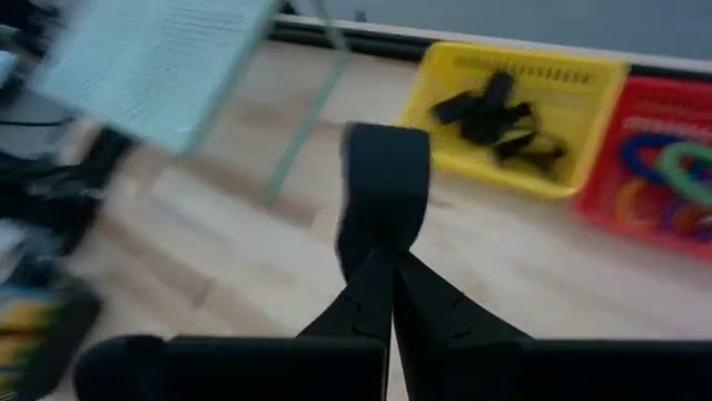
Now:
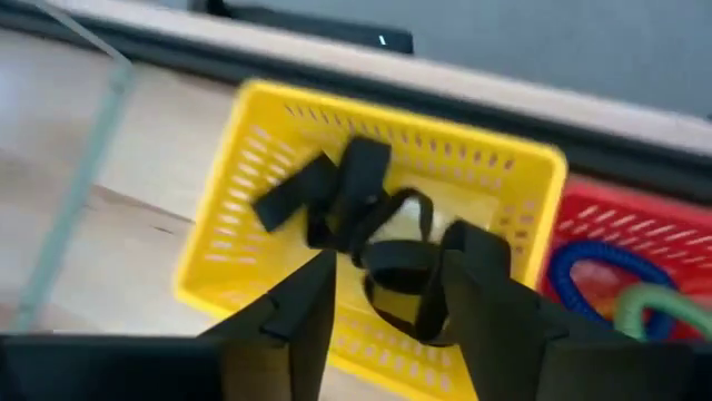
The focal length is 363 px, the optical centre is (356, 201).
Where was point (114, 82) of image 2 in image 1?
[338, 63]
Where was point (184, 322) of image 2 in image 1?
hidden
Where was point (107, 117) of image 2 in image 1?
[332, 83]
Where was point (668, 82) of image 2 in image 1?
out of view
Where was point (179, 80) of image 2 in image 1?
[378, 62]
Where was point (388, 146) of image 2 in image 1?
[515, 78]
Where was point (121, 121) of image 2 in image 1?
[340, 85]
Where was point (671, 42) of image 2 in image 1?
out of view
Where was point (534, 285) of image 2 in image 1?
[599, 127]
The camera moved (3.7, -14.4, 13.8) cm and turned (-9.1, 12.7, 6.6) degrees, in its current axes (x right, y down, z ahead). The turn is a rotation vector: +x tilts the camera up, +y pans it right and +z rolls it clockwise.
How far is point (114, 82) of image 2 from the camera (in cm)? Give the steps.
In image 1: (338, 63)
Lens distortion: small
With the camera's turn undone = (338, 63) rotated by (9.1, -12.7, -6.6) degrees = (228, -7)
Shift in x = 228 - 114 = 114 px
Pixels from centre = 228 - 356 = -128 px
Depth = (focal length * move right - pixels from centre * move ahead) / shift = (363 * 3.7 - (-128) * 13.8) / 114 = (1343.1 - (-1766.4)) / 114 = 3109.5 / 114 = 27.3 cm
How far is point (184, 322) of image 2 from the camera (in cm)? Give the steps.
In image 1: hidden, so can't triangulate
Depth by eye: about 22.7 cm
